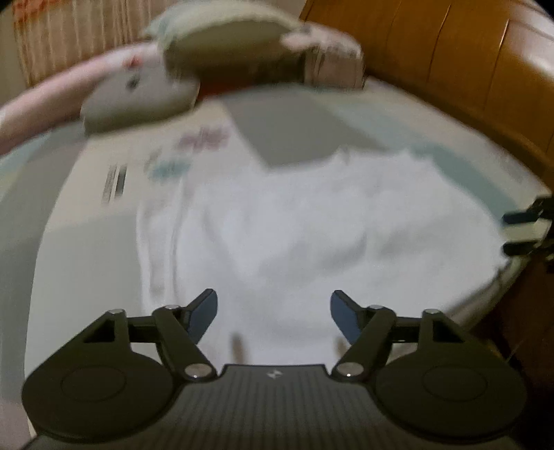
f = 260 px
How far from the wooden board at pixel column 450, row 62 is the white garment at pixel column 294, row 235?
913 mm.
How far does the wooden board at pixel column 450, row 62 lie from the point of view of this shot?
584 mm.
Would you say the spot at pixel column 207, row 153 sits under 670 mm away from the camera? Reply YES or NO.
YES.
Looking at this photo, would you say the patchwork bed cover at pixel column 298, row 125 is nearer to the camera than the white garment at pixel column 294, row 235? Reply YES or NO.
NO.
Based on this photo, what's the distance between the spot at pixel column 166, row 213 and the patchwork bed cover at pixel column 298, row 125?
342 mm.
